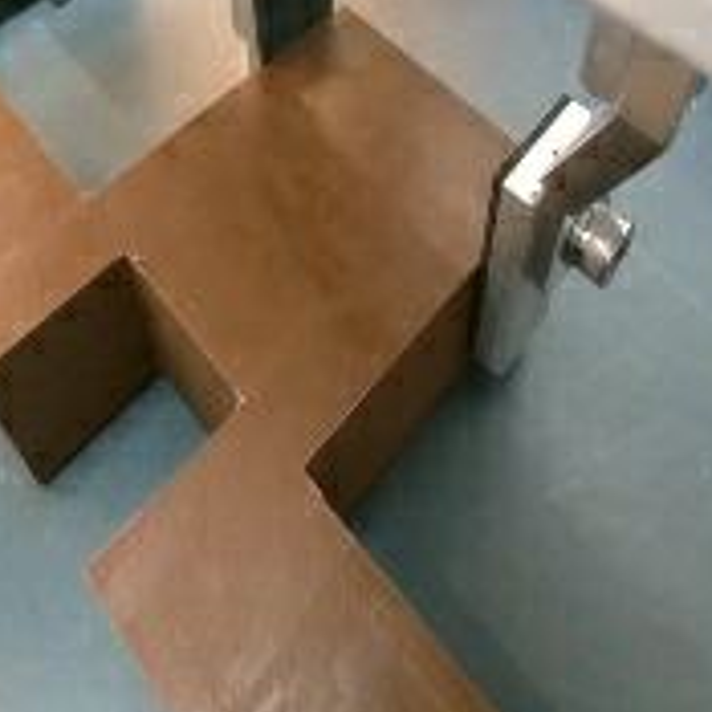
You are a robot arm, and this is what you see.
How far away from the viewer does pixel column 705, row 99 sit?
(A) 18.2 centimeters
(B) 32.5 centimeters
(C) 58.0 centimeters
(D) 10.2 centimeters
(A)
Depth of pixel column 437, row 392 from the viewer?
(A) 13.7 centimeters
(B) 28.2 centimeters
(A)
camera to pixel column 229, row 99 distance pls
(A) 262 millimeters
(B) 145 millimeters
(B)
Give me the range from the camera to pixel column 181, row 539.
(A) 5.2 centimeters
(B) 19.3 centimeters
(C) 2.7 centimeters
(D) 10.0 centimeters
(D)
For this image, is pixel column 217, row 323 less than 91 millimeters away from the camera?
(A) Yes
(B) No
(B)
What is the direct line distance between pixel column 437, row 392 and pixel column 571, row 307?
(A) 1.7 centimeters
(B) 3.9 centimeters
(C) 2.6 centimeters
(B)
